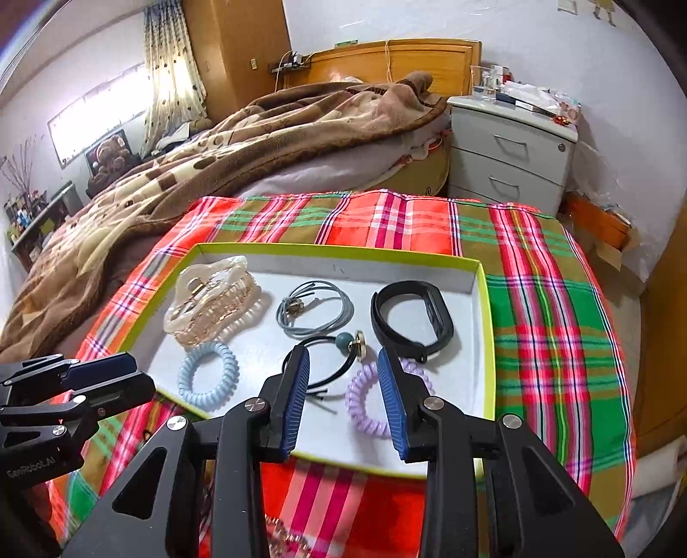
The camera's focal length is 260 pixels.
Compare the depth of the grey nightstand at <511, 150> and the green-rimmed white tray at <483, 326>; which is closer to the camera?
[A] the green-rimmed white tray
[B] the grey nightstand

[A] the green-rimmed white tray

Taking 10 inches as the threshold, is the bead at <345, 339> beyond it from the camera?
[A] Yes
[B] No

[B] No

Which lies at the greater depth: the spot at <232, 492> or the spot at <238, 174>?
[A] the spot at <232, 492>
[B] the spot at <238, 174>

[B] the spot at <238, 174>

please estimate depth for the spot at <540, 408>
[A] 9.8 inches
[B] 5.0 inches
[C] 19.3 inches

[B] 5.0 inches

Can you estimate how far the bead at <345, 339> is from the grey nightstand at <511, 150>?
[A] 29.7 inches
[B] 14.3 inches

[A] 29.7 inches

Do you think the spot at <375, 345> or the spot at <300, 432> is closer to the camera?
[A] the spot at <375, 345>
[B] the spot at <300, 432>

[B] the spot at <300, 432>

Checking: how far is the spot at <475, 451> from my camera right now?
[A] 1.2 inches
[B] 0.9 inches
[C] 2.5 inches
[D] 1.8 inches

[C] 2.5 inches

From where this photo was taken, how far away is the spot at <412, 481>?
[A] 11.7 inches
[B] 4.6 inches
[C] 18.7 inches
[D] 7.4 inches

[B] 4.6 inches

